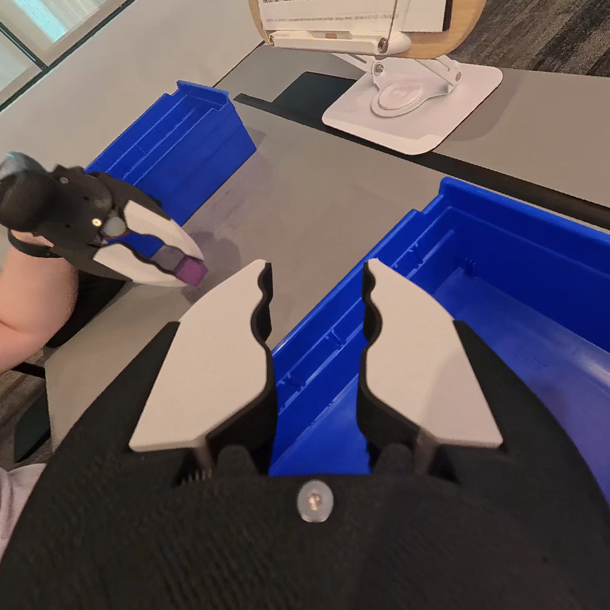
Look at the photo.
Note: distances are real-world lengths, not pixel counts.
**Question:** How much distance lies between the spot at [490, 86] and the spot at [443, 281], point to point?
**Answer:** 283 mm

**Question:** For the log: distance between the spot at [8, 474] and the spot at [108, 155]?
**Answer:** 525 mm

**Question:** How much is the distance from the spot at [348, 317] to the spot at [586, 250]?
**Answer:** 152 mm

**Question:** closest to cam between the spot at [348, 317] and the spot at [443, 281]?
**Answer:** the spot at [348, 317]

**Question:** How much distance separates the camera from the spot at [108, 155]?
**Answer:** 588 mm

